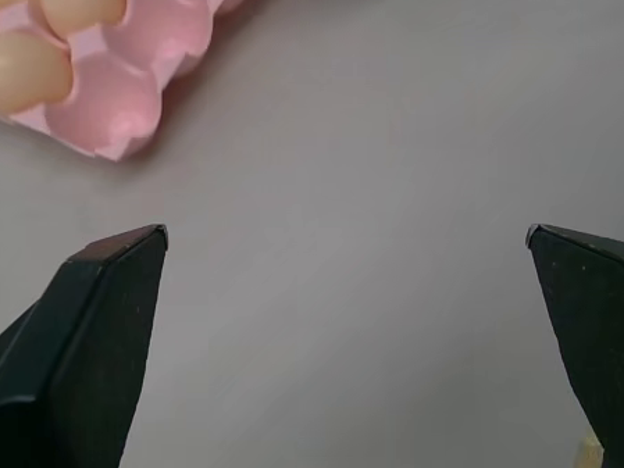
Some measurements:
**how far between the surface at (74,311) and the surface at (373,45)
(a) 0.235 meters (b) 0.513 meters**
a

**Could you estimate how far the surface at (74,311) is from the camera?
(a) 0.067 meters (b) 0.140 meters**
a

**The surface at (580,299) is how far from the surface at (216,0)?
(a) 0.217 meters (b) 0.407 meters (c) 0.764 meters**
a

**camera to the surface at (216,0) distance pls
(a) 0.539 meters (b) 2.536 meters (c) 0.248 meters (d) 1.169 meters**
c

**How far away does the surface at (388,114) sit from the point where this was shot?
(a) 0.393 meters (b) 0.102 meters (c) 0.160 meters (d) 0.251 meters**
d

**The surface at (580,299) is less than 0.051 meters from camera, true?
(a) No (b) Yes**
a

